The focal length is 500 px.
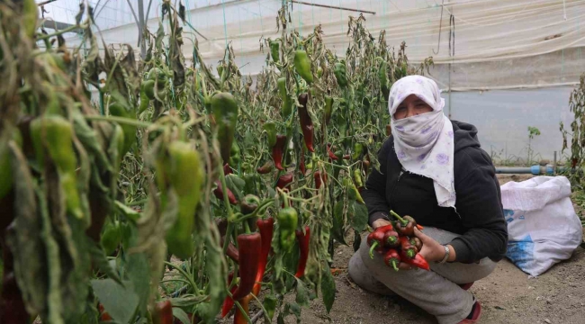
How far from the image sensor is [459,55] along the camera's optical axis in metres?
5.55

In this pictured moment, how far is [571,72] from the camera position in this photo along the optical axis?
199 inches

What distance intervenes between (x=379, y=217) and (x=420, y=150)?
340 millimetres

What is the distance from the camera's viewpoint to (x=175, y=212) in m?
0.58

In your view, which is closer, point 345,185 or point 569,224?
point 345,185

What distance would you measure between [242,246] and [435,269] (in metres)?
1.10

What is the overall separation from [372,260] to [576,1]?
419 cm

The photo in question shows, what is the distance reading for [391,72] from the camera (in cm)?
288

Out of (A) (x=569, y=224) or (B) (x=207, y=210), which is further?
(A) (x=569, y=224)

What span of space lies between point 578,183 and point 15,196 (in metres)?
4.02

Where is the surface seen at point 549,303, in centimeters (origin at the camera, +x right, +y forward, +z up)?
(117, 227, -64)

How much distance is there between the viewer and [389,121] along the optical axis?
3143 mm

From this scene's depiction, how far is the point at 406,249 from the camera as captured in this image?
71.9 inches

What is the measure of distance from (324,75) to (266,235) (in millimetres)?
1139

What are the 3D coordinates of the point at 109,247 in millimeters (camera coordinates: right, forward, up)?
(-359, 978, -168)

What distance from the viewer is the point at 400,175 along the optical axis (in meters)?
2.22

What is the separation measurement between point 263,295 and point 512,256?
1.41 meters

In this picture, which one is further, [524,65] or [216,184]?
[524,65]

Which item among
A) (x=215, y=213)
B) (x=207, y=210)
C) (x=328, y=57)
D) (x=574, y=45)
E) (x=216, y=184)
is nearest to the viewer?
(x=207, y=210)

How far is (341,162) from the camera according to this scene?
2.26m

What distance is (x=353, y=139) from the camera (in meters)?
2.35

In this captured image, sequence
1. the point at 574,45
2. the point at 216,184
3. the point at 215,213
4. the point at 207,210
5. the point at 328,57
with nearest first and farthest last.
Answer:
the point at 207,210 → the point at 216,184 → the point at 215,213 → the point at 328,57 → the point at 574,45

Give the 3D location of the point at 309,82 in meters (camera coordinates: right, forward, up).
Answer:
(0.06, 1.65, 0.26)
